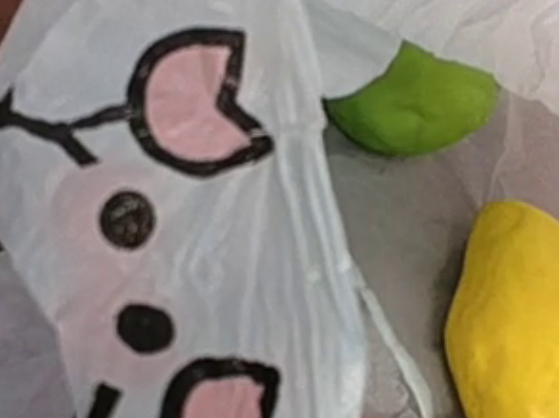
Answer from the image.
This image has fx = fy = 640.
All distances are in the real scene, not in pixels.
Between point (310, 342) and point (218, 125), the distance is 0.027 m.
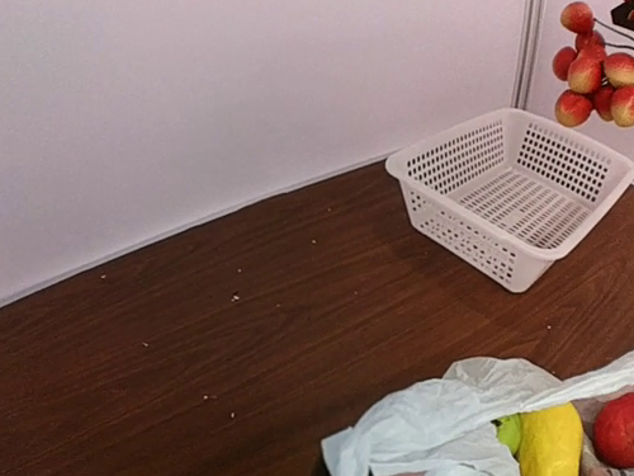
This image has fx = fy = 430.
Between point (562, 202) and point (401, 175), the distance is 0.317 m.
